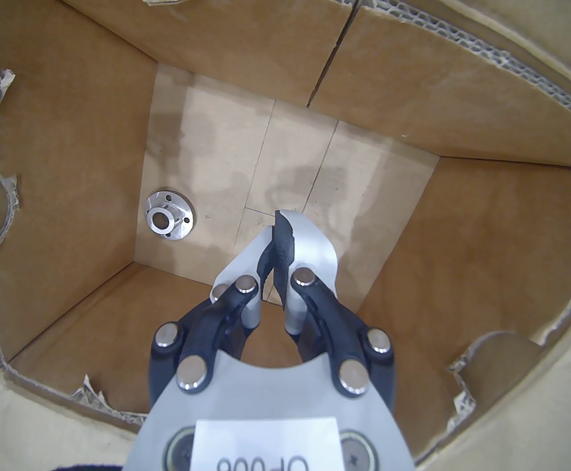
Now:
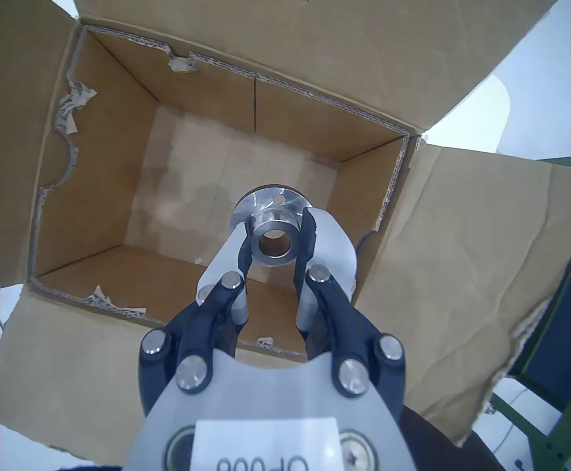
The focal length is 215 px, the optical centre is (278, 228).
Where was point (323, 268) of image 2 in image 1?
moved
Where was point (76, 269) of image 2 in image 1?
[64, 329]
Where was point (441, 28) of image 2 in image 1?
out of view
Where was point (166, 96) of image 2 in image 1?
[162, 52]
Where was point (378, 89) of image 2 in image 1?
out of view
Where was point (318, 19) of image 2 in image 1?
out of view
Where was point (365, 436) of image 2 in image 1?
on the gripper
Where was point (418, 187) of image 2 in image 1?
out of view
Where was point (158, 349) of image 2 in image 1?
on the gripper
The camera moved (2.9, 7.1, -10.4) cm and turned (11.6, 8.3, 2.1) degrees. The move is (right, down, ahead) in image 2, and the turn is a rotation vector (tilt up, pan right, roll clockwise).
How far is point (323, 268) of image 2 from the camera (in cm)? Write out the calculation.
Same point in image 1: it moved, so can't triangulate
Depth by eye ≈ 9.2 cm
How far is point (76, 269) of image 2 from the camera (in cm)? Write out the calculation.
Same point in image 1: (64, 329)
Lens distortion: too large to triangulate
Depth by eye ≈ 21.7 cm
